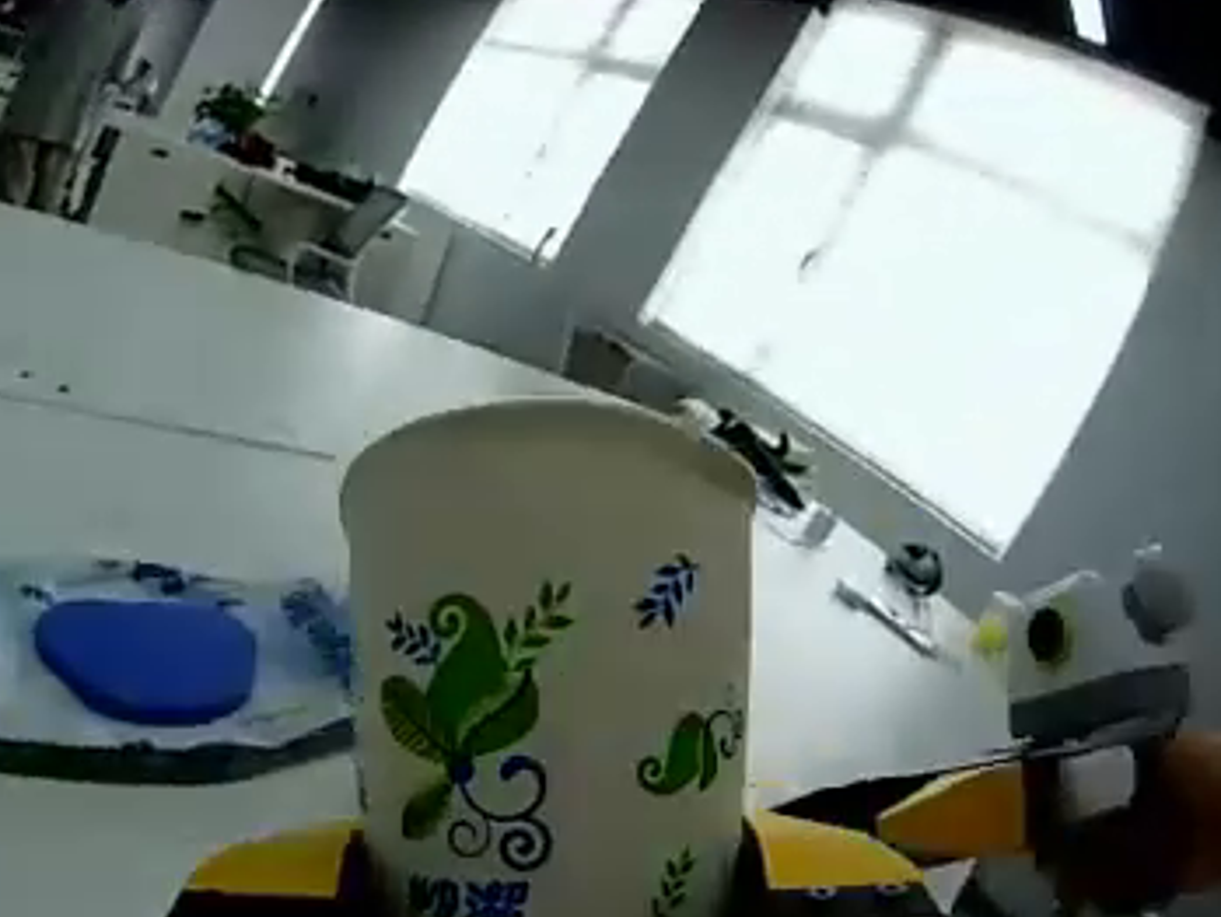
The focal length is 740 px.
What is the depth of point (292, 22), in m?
4.756
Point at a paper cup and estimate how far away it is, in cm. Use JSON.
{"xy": [551, 551], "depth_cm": 9.0}
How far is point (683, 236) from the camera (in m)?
3.009
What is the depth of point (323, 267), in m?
3.022
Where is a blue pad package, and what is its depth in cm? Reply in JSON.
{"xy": [138, 663], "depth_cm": 27.4}
